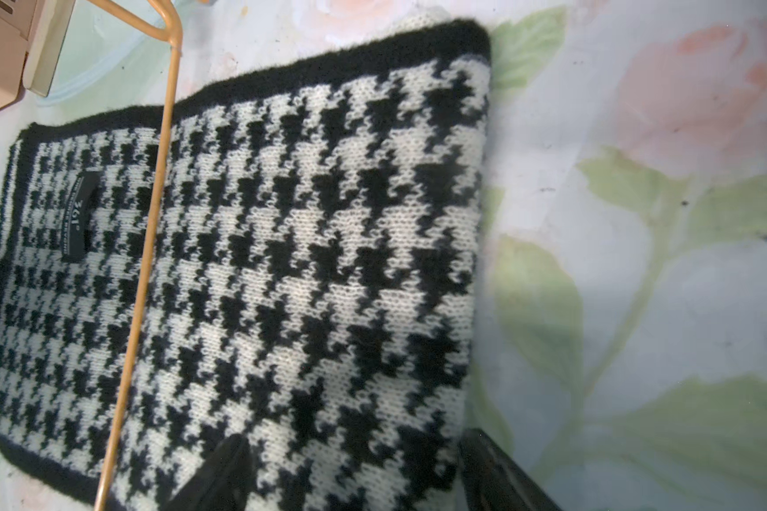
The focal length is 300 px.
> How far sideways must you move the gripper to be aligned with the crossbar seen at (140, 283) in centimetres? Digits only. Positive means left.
+11.3
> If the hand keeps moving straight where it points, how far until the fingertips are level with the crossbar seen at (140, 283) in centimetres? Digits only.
7.8
